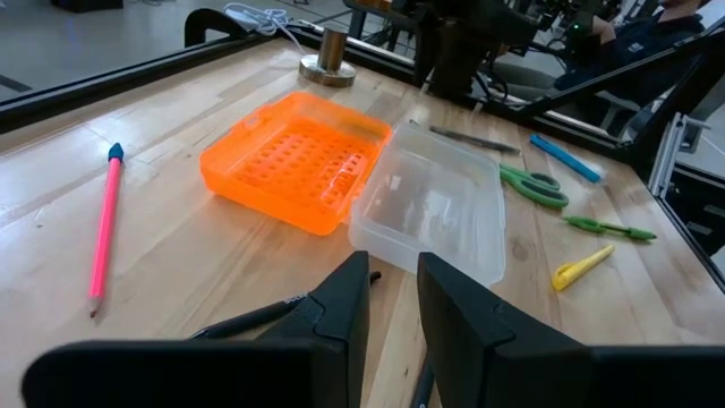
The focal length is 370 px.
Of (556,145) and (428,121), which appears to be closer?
(428,121)

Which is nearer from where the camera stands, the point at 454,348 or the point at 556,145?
the point at 454,348

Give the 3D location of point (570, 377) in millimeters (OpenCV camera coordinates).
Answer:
(24, 20, 43)

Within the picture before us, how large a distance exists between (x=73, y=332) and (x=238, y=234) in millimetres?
120

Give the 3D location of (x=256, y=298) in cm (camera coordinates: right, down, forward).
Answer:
(-7.5, 6.3, 25.2)

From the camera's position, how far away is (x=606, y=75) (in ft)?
2.10

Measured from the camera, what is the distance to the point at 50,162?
298 mm

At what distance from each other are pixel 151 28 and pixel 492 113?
306.9cm

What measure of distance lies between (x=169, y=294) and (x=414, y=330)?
0.552ft

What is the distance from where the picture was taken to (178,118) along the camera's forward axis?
1.315 ft

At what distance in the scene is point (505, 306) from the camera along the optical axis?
7.1 centimetres

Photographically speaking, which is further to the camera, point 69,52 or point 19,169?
point 69,52

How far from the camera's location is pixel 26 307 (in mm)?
206

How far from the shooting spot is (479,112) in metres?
0.69

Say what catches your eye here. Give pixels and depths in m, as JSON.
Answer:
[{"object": "metal bell", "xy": [331, 57], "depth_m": 0.594}]

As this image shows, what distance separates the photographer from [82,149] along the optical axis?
0.32m

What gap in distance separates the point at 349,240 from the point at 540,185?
30.6 centimetres

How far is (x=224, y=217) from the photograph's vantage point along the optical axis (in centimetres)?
30.4
